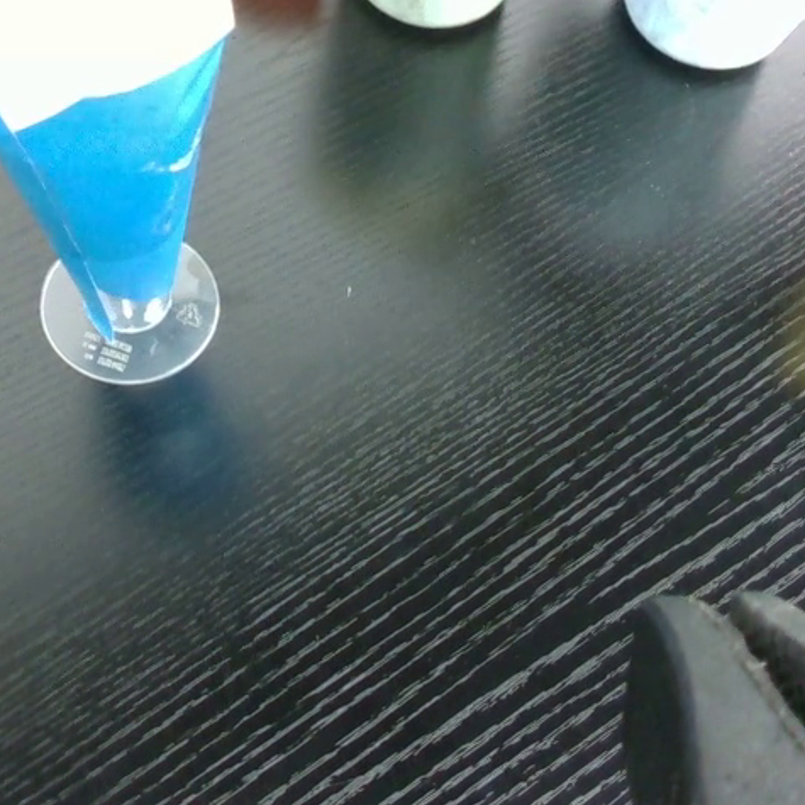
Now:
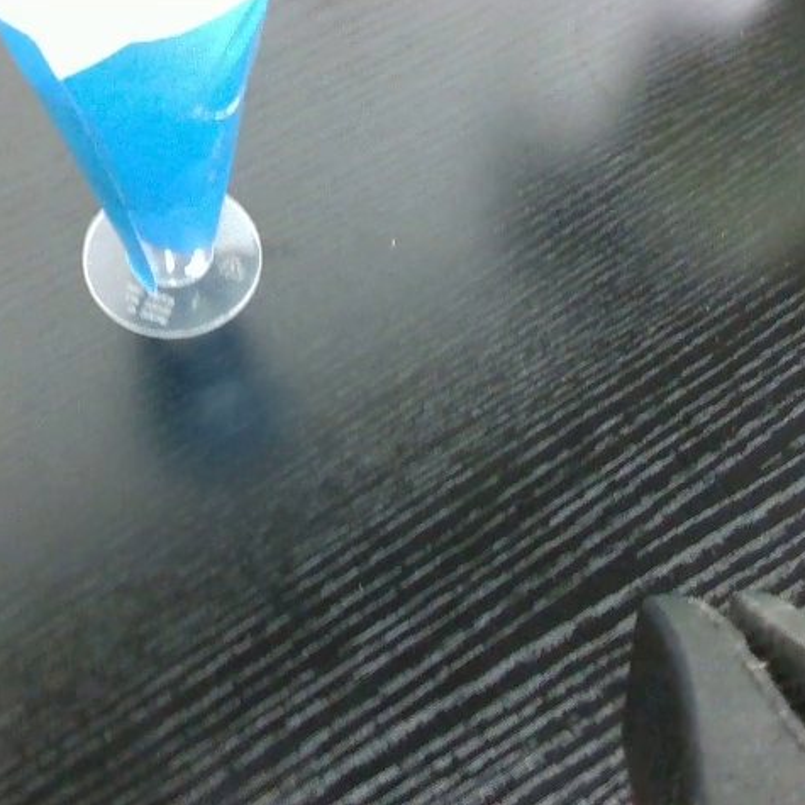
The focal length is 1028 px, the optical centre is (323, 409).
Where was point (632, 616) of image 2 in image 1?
[587, 661]
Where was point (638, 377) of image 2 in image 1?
[588, 423]
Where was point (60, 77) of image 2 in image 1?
[13, 130]
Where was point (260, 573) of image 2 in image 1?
[217, 624]
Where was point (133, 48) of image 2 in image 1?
[85, 103]
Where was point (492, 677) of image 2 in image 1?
[448, 727]
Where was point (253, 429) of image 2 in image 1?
[210, 477]
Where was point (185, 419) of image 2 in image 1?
[141, 467]
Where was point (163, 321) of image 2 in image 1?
[121, 367]
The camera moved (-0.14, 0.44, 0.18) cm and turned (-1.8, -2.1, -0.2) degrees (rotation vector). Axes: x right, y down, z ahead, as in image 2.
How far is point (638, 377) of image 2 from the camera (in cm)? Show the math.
Match in image 1: (588, 423)
Lens distortion: small
Without the rotation = (588, 423) rotated by (1.8, 2.1, 0.2) degrees = (629, 392)
Parallax in y = 392 - 377 = 15 px
Pixels from centre = 392 - 409 = -17 px
Depth = (focal length * move down - pixels from centre * move ahead) / parallax = (1028 * 0.44 - (-17) * 0.18) / 15 = (452.32 - (-3.06)) / 15 = 455.38 / 15 = 30.4 cm
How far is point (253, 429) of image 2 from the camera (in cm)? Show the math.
Match in image 1: (210, 477)
Lens distortion: small
Without the rotation = (210, 477) rotated by (1.8, 2.1, 0.2) degrees = (248, 444)
Parallax in y = 444 - 429 = 15 px
Pixels from centre = 444 - 409 = 35 px
Depth = (focal length * move down - pixels from centre * move ahead) / parallax = (1028 * 0.44 - 35 * 0.18) / 15 = (452.32 - 6.3) / 15 = 446.02 / 15 = 29.7 cm
